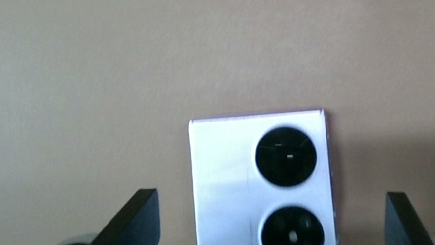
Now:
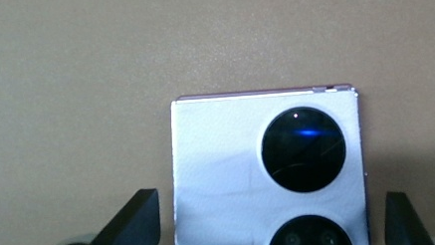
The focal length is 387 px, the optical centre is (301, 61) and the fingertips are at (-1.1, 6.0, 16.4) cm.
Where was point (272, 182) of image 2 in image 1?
[263, 182]
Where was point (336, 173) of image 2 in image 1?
[310, 174]
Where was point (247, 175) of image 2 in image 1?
[245, 176]
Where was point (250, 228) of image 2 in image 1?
[248, 214]
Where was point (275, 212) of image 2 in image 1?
[266, 203]
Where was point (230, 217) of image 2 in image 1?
[234, 206]
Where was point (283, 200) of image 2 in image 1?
[271, 195]
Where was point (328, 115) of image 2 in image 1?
[303, 131]
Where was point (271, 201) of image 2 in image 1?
[263, 195]
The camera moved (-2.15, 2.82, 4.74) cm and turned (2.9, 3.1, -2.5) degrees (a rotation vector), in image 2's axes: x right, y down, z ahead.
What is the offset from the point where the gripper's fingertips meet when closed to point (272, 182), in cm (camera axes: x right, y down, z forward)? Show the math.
In image 1: (263, 182)
Lens distortion: small
Without the rotation = (263, 182) rotated by (-2.9, -3.1, 2.5) degrees = (235, 203)
Disparity in x = 235 - 272 = -37 px
Pixels from centre = 235 - 301 = -66 px
Depth = (focal length · move right - pixels from centre · move ahead) / disparity = (387 · (-2.15) - (-66) · 4.74) / (-37) = (-832.05 - (-312.84)) / (-37) = -519.21 / (-37) = 14.0 cm
Right of the camera = (x - centre x) · depth / focal length = (272 - 301) · 14.0 / 387 = -1.0 cm
Down from the camera = (y - centre y) · depth / focal length = (182 - 61) · 14.0 / 387 = 4.4 cm
From the fingertips = (right, down, depth) - fingertips = (-1.0, 4.4, 14.0) - (-1.1, 6.0, 16.4) = (0.1, -1.6, -2.4) cm
If I closed now, would that point be between the fingertips? no
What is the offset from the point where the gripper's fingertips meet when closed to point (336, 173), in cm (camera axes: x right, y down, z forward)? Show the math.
In image 1: (310, 174)
Lens distortion: small
Without the rotation = (310, 174) rotated by (-2.9, -3.1, 2.5) degrees = (284, 195)
Disparity in x = 284 - 336 = -52 px
Pixels from centre = 284 - 301 = -17 px
Depth = (focal length · move right - pixels from centre · move ahead) / disparity = (387 · (-2.15) - (-17) · 4.74) / (-52) = (-832.05 - (-80.58)) / (-52) = -751.47 / (-52) = 14.5 cm
Right of the camera = (x - centre x) · depth / focal length = (336 - 301) · 14.5 / 387 = 1.3 cm
Down from the camera = (y - centre y) · depth / focal length = (173 - 61) · 14.5 / 387 = 4.2 cm
From the fingertips = (right, down, depth) - fingertips = (1.3, 4.2, 14.5) - (-1.1, 6.0, 16.4) = (2.4, -1.8, -1.9) cm
If I closed now, would that point be between the fingertips? no
